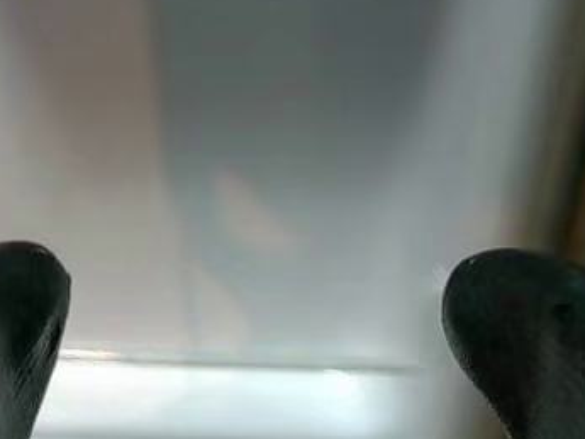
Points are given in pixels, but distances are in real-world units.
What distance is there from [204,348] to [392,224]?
3.41 inches

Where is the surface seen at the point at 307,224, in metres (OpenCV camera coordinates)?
(0.005, 0.002, 0.251)

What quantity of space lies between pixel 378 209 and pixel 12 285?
176 mm

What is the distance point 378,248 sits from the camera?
0.825 ft

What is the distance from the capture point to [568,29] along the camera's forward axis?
0.20 meters

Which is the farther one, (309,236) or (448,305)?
(309,236)

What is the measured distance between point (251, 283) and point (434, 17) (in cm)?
11.2

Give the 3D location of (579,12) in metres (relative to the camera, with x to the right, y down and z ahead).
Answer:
(0.078, -0.057, 0.201)

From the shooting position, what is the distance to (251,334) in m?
0.27

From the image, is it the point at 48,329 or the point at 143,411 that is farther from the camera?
the point at 143,411

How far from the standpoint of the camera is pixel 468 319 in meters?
0.10

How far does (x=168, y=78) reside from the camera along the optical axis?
0.24 meters

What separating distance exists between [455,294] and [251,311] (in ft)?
0.54

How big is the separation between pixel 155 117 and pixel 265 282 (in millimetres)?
73

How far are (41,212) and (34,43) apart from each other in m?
0.06

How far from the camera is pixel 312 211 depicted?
249 millimetres

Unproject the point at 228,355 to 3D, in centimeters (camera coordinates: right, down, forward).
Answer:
(-2.5, 5.3, 26.7)

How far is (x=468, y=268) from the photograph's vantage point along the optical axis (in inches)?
4.06

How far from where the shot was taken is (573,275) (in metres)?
0.09

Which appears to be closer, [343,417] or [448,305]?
[448,305]

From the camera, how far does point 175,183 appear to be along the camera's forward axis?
9.82 inches
